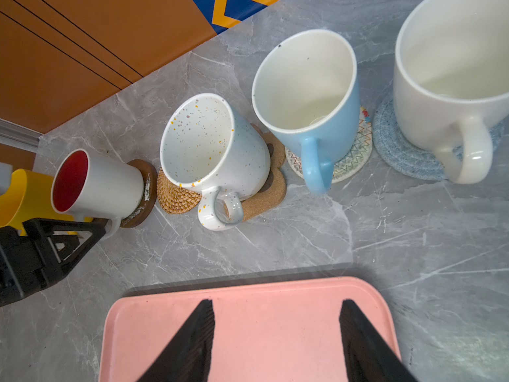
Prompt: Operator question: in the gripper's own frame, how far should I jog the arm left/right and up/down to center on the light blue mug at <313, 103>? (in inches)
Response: right by 1.5, up by 2.1

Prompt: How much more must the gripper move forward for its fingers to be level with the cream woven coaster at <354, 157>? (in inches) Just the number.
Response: 6.5

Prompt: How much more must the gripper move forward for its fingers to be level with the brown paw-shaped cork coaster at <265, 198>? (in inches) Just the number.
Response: 6.9

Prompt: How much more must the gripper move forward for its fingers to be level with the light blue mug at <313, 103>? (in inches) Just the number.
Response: 7.3

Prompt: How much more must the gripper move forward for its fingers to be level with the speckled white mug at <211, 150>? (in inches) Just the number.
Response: 8.4

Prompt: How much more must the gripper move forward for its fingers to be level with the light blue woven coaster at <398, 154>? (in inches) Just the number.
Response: 6.0

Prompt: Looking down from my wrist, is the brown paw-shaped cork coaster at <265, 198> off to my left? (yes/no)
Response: Yes.

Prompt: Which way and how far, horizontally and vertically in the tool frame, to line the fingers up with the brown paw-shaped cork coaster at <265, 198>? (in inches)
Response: left by 0.6, down by 2.0

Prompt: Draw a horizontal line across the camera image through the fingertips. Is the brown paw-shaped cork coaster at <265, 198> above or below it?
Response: Above.

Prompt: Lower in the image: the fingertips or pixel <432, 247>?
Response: The fingertips.

